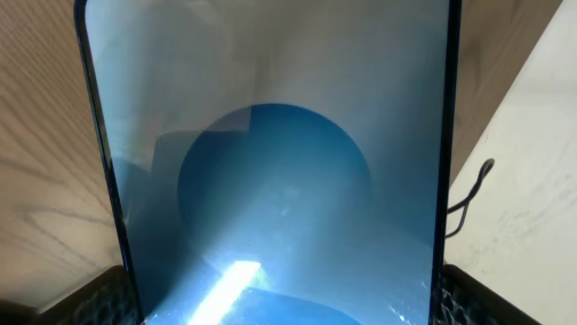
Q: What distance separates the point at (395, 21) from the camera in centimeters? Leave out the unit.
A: 7.0
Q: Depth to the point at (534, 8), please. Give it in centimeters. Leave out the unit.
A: 38.8
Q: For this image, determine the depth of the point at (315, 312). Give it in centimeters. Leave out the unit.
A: 9.0
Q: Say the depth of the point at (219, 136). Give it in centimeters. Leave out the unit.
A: 7.8
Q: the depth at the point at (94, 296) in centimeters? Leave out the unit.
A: 7.6
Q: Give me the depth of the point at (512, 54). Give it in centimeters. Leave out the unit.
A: 44.7
